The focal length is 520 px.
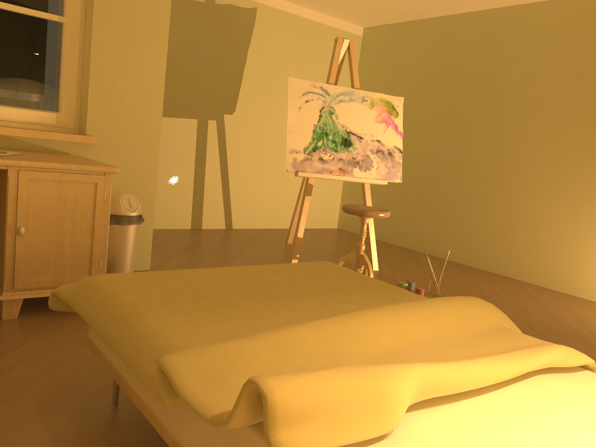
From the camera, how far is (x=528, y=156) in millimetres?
4505

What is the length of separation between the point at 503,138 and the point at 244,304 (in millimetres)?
3860

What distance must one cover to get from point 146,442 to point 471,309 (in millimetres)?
1081

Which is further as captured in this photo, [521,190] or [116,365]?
[521,190]

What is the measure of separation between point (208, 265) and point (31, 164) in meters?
1.68

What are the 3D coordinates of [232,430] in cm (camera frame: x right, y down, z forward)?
(-13, 41, 102)

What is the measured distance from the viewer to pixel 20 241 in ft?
7.51

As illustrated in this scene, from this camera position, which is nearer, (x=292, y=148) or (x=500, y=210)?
(x=292, y=148)

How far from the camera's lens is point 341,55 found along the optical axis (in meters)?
4.19

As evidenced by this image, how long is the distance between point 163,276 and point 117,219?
1.34m

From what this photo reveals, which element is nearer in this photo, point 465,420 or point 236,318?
point 465,420

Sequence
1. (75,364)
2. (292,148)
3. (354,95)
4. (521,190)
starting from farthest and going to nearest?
(521,190)
(354,95)
(292,148)
(75,364)

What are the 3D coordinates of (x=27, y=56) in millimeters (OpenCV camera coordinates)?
(-1525, -940, 2911)

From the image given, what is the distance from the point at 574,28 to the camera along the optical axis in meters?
4.21

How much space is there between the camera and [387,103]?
4.27 metres

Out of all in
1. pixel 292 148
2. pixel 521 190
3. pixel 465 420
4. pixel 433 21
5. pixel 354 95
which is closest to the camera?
pixel 465 420

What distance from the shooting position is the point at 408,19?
18.0 feet

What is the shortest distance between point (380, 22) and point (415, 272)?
9.83ft

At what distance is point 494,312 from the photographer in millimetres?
1721

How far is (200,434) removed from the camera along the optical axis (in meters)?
1.12

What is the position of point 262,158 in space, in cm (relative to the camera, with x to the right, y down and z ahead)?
(-38, -70, 552)

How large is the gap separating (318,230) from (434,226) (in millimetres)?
1407

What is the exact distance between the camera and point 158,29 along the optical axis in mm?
3183
